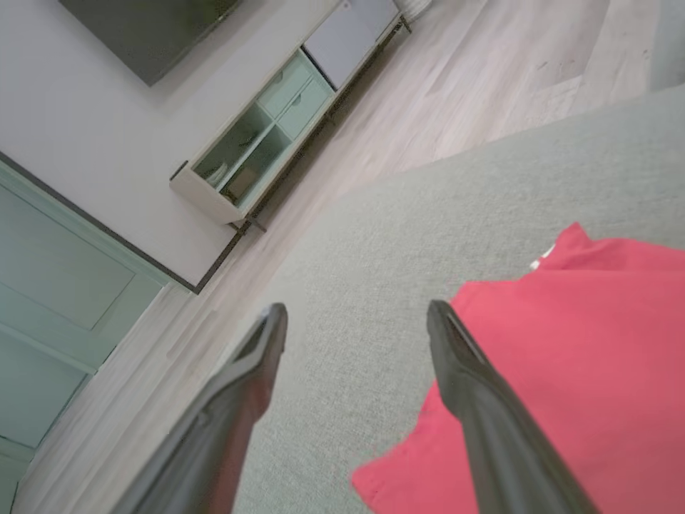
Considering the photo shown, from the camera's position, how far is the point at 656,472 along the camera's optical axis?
0.084m

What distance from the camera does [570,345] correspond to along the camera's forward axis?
0.124 m

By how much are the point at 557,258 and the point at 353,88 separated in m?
2.843

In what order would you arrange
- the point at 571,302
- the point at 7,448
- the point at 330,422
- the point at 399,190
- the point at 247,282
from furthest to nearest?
the point at 7,448 → the point at 247,282 → the point at 399,190 → the point at 330,422 → the point at 571,302

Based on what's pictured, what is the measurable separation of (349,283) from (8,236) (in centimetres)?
291.4

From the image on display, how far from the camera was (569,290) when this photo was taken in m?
0.141

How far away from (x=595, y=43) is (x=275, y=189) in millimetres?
1795

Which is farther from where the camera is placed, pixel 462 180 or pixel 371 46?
pixel 371 46

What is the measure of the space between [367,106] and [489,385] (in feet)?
7.477

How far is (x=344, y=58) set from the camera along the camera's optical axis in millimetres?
2278

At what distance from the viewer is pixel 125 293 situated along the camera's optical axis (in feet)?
8.707

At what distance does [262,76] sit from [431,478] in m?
2.551

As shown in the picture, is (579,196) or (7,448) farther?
(7,448)

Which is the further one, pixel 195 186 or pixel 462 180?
pixel 195 186

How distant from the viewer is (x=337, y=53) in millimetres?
2250

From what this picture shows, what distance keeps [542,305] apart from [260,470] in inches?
9.24

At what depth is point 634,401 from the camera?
96 mm

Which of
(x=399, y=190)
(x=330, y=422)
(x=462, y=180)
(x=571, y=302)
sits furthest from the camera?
(x=399, y=190)

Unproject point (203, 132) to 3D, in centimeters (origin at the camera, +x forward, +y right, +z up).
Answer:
(210.7, -80.2, 71.8)

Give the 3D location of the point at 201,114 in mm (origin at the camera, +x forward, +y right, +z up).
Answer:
(2103, -811, 818)

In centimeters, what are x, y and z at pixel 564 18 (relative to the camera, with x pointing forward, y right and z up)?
(120.9, 75.8, 81.6)

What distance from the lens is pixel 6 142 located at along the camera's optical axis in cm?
164.3

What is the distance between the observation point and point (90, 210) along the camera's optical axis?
6.020 ft
